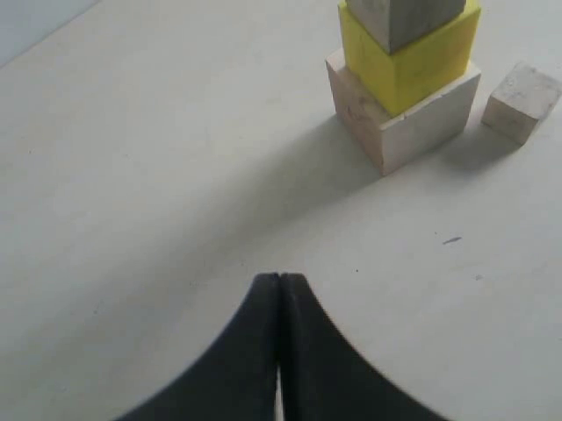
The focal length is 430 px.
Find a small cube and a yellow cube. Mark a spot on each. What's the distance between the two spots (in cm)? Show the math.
Small cube: at (523, 100), depth ≈ 32.6 cm
Yellow cube: at (402, 78), depth ≈ 26.7 cm
Gap in the image plane ≈ 10.6 cm
Depth gap = 32.6 − 26.7 = 5.9 cm
Straight-line distance = √(gap in the image plane² + depth gap²) = √(10.6² + 5.9²) = 12.1 cm
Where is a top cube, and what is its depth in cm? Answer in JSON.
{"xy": [395, 22], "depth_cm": 23.0}
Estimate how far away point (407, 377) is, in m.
0.31
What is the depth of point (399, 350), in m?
0.32
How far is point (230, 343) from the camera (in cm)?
8.1
